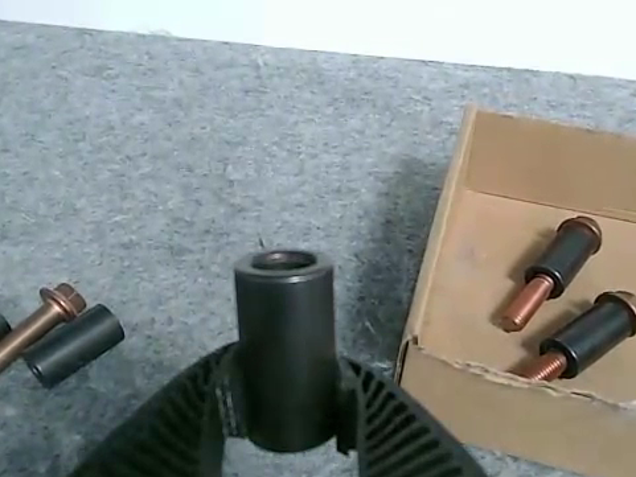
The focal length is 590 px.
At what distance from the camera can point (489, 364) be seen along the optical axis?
0.775 ft

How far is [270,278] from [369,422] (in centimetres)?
3.1

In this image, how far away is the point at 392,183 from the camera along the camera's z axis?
0.327 m

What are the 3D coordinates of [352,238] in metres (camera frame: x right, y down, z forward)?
(0.017, 0.000, 0.292)

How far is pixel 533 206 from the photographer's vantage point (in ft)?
1.017

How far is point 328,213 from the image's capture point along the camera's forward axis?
306 mm

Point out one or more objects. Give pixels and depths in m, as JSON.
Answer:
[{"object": "held sleeve", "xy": [283, 345], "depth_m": 0.113}]

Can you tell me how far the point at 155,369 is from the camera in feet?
0.761

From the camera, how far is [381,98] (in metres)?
0.394

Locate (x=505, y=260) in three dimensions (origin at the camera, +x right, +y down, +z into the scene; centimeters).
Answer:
(8.9, 1.1, 28.1)

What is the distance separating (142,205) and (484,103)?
227mm

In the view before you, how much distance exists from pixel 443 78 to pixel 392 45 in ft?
0.154

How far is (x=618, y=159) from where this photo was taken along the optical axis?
284 mm

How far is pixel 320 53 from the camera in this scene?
44.0cm

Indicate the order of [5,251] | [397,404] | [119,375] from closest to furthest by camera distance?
[397,404]
[119,375]
[5,251]

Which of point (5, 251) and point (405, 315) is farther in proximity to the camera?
point (5, 251)

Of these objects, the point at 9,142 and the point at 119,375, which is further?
the point at 9,142

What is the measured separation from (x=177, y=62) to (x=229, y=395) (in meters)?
0.355
